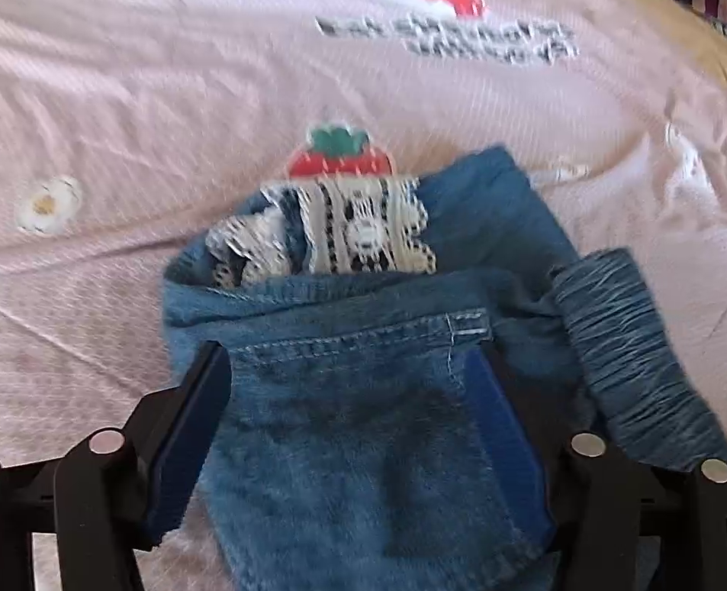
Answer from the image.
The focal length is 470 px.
Q1. What depth does the camera see the spot at (x=236, y=263) at?
A1. 16.4 cm.

Q2. How long would a straight line from the point at (x=369, y=438) to the gathered elastic waistband at (x=628, y=354) be?
A2. 8.7 cm.

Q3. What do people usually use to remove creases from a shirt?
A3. An iron

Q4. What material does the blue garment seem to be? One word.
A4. Denim

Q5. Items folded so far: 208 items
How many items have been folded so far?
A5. 208 items

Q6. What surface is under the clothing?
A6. Pink fabric with printed designs

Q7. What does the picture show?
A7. A gripper is positioned over a blue denim garment with lace trim, lying on a pink printed cloth.

